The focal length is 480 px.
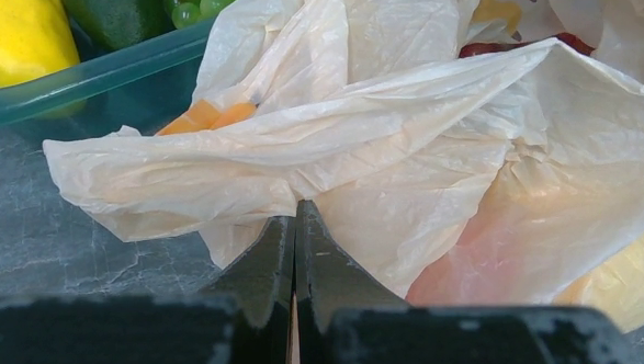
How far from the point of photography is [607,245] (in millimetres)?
162

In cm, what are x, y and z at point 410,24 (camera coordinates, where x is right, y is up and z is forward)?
(3.2, 5.7, 17.1)

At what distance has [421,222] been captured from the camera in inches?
5.95

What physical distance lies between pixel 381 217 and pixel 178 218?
62 mm

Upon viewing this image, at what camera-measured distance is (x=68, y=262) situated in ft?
0.79

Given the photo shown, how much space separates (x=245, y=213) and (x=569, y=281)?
112mm

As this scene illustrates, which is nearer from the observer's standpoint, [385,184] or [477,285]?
[385,184]

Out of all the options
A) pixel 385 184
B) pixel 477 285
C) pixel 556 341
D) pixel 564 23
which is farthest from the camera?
pixel 564 23

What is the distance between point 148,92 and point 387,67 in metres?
0.14

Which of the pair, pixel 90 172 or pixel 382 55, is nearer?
pixel 90 172

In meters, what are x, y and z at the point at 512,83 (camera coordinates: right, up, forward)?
(0.061, 0.032, 0.152)

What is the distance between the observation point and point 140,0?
0.26 metres

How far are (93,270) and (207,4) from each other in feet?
0.48

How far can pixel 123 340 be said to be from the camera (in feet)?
0.10

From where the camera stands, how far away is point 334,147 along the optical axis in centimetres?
14.1

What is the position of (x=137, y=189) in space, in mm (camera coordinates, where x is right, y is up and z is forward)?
(-53, -2, 134)

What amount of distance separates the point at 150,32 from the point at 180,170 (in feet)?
0.52

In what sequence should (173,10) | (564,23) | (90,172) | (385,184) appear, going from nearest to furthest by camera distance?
(90,172)
(385,184)
(564,23)
(173,10)

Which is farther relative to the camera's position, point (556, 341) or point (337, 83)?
point (337, 83)

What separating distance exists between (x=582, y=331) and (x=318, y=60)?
14.1cm

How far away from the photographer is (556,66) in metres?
0.14

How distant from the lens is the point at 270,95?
158 millimetres

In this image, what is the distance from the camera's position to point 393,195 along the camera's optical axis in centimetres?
15.0
